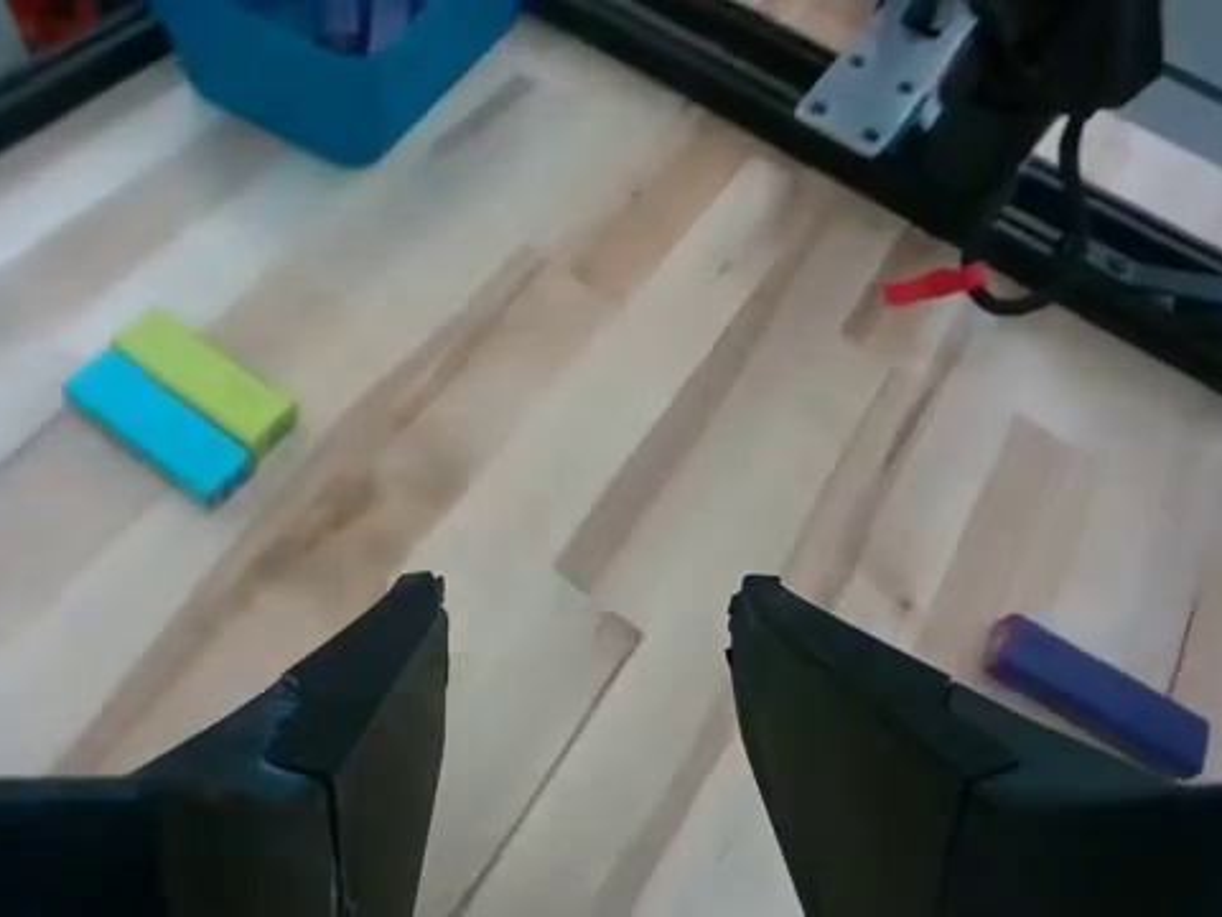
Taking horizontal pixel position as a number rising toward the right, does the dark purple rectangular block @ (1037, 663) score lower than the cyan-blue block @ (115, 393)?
No.

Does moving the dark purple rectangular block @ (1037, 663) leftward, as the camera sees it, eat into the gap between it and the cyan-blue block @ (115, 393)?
Yes.

